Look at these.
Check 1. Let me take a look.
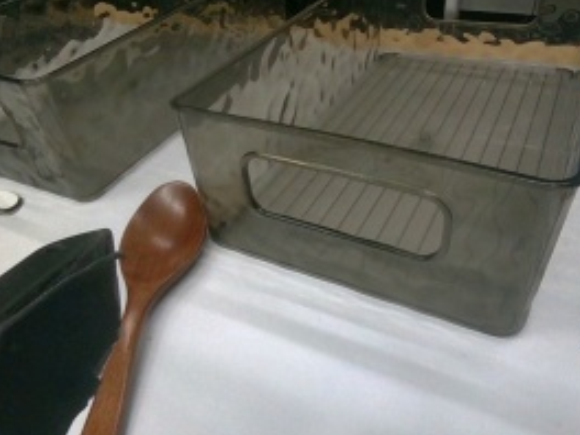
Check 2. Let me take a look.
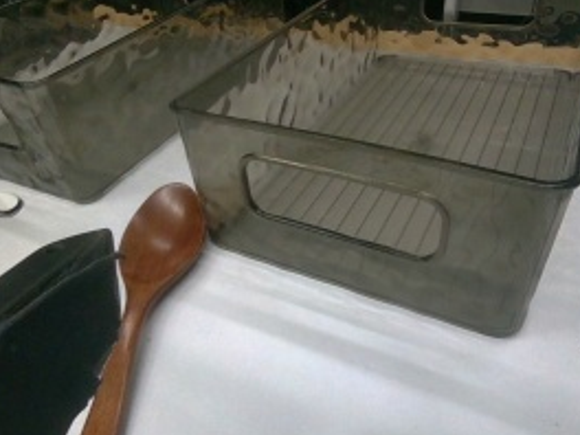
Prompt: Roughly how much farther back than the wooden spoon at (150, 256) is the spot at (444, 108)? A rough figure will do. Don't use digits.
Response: Ten centimetres

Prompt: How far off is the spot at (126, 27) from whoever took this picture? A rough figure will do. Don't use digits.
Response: Forty-six centimetres

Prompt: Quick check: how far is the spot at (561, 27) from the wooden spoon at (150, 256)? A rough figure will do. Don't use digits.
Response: Thirty-two centimetres

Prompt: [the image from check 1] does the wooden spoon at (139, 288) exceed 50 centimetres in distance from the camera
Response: No

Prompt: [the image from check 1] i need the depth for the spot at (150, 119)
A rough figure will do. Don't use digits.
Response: Thirty-one centimetres

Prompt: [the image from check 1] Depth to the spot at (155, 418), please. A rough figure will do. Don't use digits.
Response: Seventeen centimetres

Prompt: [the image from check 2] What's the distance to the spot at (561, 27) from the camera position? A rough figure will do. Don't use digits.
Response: Thirty-four centimetres

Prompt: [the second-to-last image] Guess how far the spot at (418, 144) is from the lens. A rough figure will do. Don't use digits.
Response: Twenty-nine centimetres

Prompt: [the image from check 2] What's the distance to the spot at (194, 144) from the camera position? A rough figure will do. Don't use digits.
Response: Twenty centimetres

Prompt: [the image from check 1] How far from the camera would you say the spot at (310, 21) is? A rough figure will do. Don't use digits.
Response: Twenty-eight centimetres

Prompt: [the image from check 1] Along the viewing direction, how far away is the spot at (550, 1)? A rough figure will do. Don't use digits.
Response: Thirty-three centimetres

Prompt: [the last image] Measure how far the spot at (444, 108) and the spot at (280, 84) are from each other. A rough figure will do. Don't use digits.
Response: Twelve centimetres

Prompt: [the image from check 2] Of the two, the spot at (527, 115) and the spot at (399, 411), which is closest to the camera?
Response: The spot at (399, 411)

